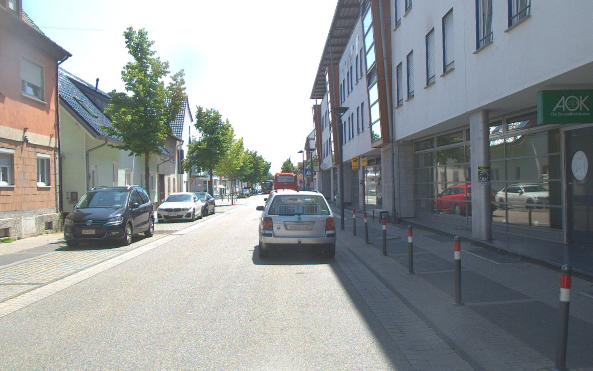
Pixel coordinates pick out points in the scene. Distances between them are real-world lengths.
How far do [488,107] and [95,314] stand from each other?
963cm

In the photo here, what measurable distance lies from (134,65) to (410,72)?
10638mm

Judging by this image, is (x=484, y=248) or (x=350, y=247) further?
(x=350, y=247)

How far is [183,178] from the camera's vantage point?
5596 cm

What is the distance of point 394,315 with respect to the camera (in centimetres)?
685

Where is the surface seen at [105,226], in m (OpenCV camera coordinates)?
(-5.38, 1.10, 15.88)

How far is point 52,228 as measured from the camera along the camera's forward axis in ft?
72.9

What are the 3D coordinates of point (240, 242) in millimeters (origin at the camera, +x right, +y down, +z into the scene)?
(-1573, 1552, 15941)

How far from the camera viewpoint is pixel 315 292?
27.0 ft

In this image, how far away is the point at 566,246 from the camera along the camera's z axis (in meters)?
10.8

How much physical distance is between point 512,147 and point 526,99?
16.1 feet

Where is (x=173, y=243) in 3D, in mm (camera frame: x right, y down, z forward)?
(-3663, 1646, 16714)

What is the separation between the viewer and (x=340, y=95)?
135 feet

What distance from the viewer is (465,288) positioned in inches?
295

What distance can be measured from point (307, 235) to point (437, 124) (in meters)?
6.94

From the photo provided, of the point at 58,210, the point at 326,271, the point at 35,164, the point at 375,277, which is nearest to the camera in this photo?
the point at 375,277

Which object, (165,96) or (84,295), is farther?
(165,96)

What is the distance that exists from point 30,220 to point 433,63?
14.7m

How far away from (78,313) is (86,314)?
295mm

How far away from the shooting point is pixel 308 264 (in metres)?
11.3

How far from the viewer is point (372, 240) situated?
15416mm

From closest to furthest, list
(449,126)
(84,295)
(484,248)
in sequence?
1. (84,295)
2. (484,248)
3. (449,126)

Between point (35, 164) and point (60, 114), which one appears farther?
point (60, 114)
